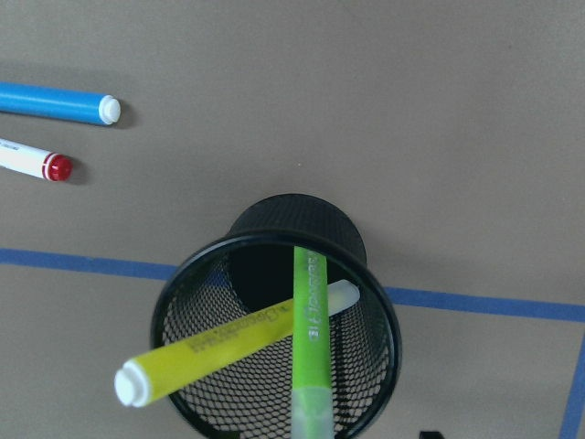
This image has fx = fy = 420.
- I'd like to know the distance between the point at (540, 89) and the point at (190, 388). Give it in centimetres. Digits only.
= 21.6
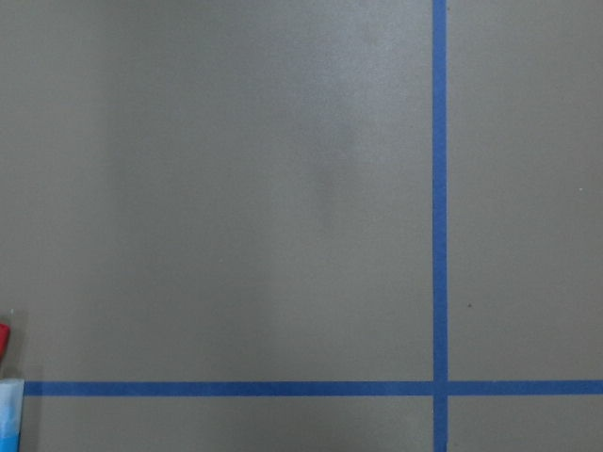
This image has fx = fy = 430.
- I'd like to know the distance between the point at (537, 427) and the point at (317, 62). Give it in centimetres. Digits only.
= 30.0
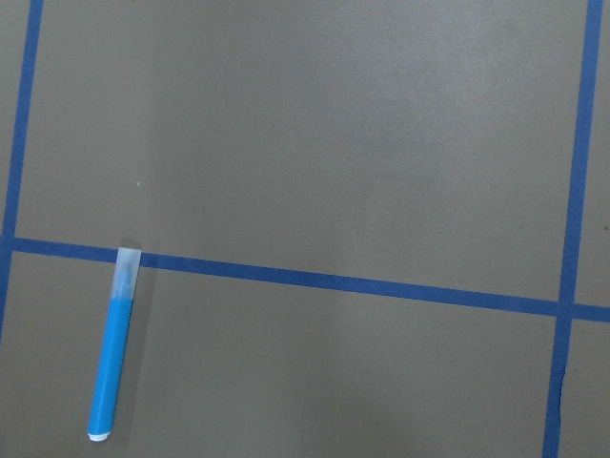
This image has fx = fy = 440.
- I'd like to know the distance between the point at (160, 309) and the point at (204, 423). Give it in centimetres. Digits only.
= 8.4
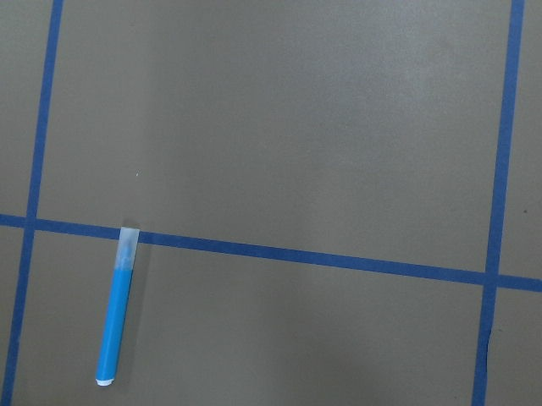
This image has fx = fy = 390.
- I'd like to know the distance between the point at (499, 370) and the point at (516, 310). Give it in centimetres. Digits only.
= 4.8
